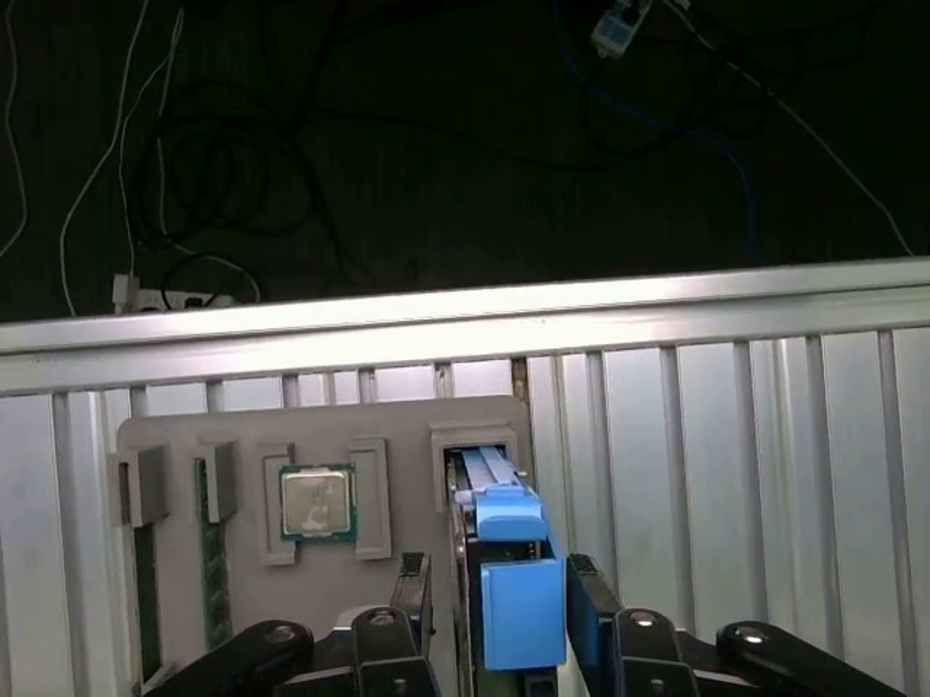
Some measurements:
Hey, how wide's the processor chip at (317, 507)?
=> I'd say 1.3 inches.
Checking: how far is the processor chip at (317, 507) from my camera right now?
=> Maybe 10.9 inches.
